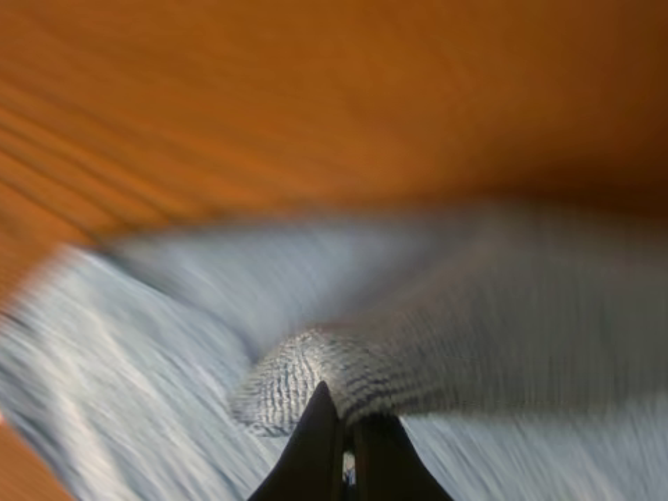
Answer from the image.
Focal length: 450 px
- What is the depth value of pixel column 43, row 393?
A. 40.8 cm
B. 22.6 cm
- B
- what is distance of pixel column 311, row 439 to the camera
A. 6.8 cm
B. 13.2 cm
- A
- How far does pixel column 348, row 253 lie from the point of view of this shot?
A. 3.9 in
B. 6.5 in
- B
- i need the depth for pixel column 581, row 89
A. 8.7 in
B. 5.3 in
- B
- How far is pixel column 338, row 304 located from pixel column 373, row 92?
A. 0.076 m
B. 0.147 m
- A
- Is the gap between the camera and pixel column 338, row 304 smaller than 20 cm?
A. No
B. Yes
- B
